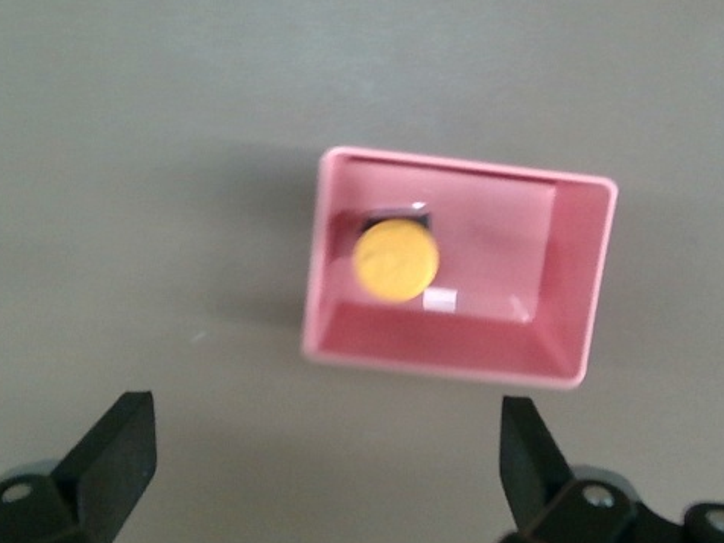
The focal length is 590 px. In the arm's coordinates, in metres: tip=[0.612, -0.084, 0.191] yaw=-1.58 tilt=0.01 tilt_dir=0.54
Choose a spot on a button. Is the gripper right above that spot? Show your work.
Button: at (394, 260)
Spot straight below the gripper: (353, 260)
Gap right in the image ≈ 0.022 m
Gap up in the image ≈ 0.018 m
Image right, in the arm's axes = (cos(yaw), sin(yaw)) = (cos(-1.58), sin(-1.58)) = (-0.009, -1.000)
Image up, in the arm's axes = (-sin(yaw), cos(yaw)) = (1.000, -0.009)
Move = gap right × image right + gap up × image up = 0.022 × (-0.009, -1.000) + 0.018 × (1.000, -0.009) = (0.018, -0.022) m
Target = tip + move = (0.612, -0.084) + (0.018, -0.022) = (0.630, -0.106) m
Distance to move = √(0.018² + (-0.022)²) = 0.028 m
Lined up (within 0.02 m)? 0.028 ≥ 0.02, so no
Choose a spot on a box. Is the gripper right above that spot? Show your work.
Box: at (574, 288)
Spot straight below the gripper: (353, 260)
Gap right in the image ≈ 0.120 m
Gap up in the image ≈ -0.007 m
Image right, in the arm's axes = (cos(yaw), sin(yaw)) = (cos(-1.58), sin(-1.58)) = (-0.009, -1.000)
Image up, in the arm's axes = (-sin(yaw), cos(yaw)) = (1.000, -0.009)
Move = gap right × image right + gap up × image up = 0.120 × (-0.009, -1.000) + (-0.007) × (1.000, -0.009) = (-0.008, -0.120) m
Target = tip + move = (0.612, -0.084) + (-0.008, -0.120) = (0.604, -0.204) m
Distance to move = √((-0.008)² + (-0.120)²) = 0.120 m
Lined up (within 0.02 m)? 0.120 ≥ 0.02, so no
